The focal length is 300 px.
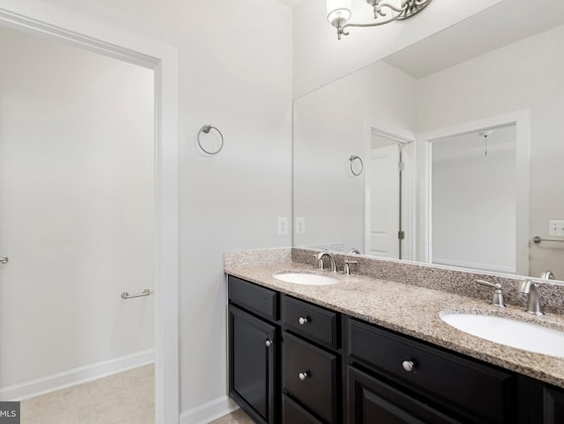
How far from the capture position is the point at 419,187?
1.52m

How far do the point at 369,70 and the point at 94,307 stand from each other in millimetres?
2454

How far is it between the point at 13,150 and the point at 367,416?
241 cm

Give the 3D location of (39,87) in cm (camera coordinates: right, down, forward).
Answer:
(-163, -83, 193)

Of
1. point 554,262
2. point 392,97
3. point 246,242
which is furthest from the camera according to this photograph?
point 246,242

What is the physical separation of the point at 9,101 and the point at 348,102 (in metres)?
2.13

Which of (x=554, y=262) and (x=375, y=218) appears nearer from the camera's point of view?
(x=554, y=262)

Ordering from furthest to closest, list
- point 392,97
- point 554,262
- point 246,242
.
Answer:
point 246,242, point 392,97, point 554,262

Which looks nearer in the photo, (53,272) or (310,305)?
(310,305)

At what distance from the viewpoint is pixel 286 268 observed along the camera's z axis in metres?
1.86

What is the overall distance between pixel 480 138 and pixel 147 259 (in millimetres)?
2352

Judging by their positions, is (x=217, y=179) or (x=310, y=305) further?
(x=217, y=179)

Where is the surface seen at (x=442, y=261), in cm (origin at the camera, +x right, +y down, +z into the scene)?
(73, 23, 141)

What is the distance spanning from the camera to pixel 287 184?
212 centimetres

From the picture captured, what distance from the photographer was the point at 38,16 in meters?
1.24

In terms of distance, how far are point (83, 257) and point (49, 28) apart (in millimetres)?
1487

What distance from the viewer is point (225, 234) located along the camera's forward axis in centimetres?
182

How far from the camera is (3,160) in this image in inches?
70.7

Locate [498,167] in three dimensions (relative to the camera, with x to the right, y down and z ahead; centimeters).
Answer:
(87, -18, 126)

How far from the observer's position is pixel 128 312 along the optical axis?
235 centimetres

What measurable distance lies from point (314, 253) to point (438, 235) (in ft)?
2.55

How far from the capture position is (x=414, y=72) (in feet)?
4.98

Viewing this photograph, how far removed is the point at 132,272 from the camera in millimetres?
2357
